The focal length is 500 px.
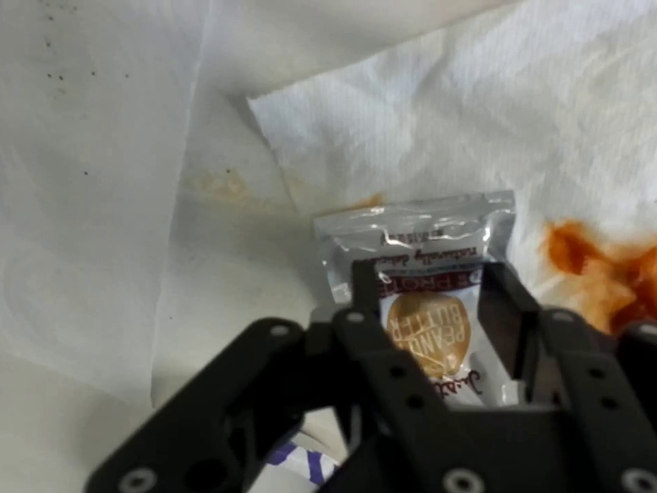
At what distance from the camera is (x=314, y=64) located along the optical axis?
0.16 m

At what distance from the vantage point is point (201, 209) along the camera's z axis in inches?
7.74

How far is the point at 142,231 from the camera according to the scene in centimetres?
20.6

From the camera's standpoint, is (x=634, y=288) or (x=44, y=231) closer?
(x=634, y=288)

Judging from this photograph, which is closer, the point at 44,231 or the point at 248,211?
the point at 248,211

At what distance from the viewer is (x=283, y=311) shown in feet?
0.70

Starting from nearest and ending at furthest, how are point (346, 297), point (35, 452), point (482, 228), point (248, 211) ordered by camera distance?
1. point (346, 297)
2. point (482, 228)
3. point (248, 211)
4. point (35, 452)

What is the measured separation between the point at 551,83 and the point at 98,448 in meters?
0.29

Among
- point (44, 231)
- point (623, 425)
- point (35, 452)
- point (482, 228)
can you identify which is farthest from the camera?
point (35, 452)

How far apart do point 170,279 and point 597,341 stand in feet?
0.54

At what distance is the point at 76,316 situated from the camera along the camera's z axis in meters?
0.24

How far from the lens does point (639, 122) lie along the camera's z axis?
15.1cm

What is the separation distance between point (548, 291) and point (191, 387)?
0.14m

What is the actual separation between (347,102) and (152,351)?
0.15 metres

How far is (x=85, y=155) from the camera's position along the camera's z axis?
0.20 m

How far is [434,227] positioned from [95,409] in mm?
206

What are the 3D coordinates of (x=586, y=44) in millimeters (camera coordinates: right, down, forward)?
(75, -58, 145)

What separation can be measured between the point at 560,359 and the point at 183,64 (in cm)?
14.6

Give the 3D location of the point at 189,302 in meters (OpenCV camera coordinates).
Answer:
(-0.061, 0.025, 0.220)

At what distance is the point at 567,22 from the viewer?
0.14 metres

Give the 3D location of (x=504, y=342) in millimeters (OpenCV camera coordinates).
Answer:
(57, 31, 161)

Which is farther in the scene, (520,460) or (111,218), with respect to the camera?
(111,218)

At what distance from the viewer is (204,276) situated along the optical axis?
212 millimetres
